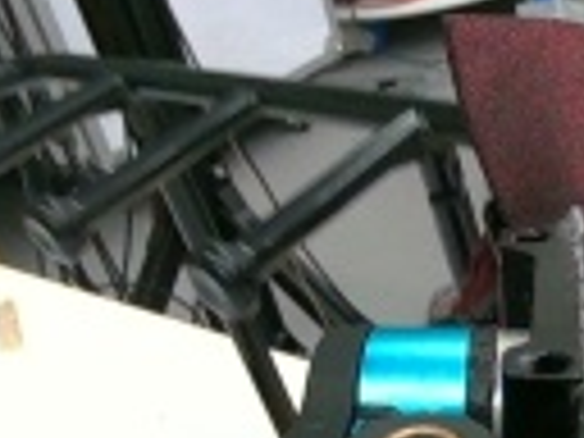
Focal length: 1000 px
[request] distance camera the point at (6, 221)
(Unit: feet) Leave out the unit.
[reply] 8
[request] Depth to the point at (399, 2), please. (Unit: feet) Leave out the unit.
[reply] 9
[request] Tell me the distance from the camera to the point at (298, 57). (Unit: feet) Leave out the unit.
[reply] 8
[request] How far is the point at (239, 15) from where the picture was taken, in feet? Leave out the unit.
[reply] 8
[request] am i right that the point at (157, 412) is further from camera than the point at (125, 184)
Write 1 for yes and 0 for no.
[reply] 1
